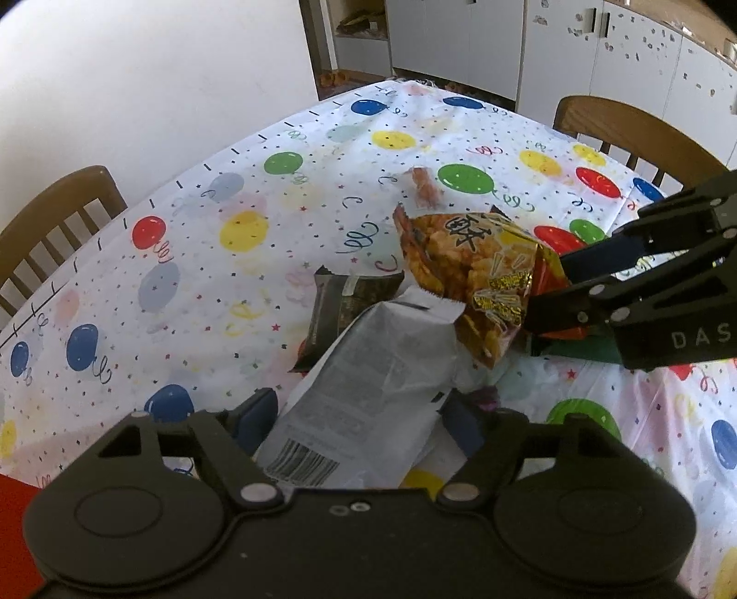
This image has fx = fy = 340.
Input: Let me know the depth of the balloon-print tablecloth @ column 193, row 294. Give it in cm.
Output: 23.3
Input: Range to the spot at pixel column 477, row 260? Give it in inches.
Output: 5.6
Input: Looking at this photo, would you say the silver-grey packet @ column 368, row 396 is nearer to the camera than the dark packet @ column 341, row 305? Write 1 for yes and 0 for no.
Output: 1
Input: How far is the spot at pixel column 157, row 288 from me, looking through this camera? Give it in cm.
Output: 24.2
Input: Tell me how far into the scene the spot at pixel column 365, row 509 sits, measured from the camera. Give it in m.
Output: 0.056
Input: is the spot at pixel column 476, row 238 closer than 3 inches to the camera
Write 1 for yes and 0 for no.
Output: 0
